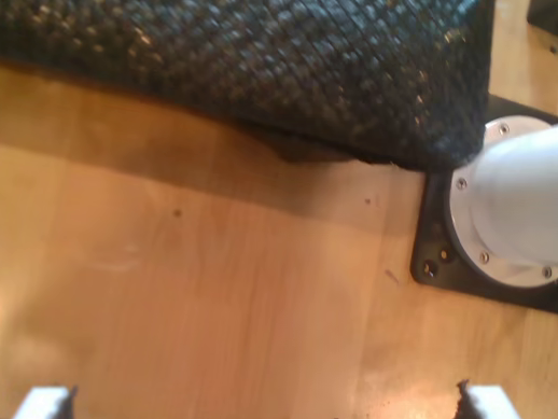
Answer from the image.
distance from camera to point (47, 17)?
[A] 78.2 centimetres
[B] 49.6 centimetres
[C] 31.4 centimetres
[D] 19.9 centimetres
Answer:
C
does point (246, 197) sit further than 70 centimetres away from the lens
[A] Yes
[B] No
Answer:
B
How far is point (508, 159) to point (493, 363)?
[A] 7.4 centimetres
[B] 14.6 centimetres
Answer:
B
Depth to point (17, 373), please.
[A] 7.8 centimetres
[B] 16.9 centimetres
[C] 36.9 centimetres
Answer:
C
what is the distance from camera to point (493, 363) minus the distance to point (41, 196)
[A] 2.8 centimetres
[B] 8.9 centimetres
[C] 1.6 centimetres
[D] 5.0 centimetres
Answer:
B
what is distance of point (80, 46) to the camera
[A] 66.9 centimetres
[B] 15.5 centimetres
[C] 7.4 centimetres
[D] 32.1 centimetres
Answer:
D
